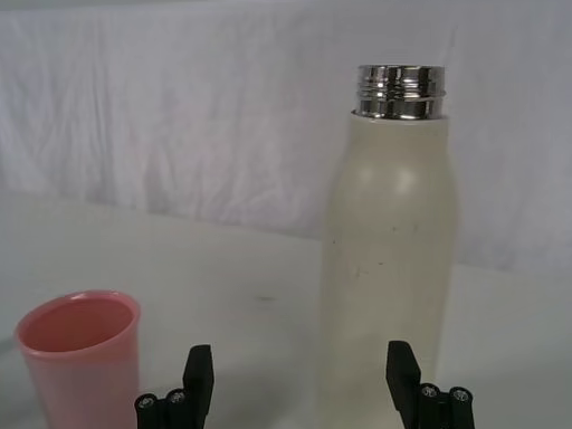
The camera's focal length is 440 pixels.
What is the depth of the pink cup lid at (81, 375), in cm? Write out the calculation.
Physical size ≈ 6.0 cm
Opposite edges: (30, 375), (139, 375)
Size in pixels = 139 − 30 = 109 px
Depth = focal length × physical size / size in pixels = 440 × 6.0 / 109 = 24.2 cm
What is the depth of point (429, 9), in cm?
50.9
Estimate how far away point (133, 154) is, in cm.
73.4
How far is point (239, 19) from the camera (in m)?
0.599
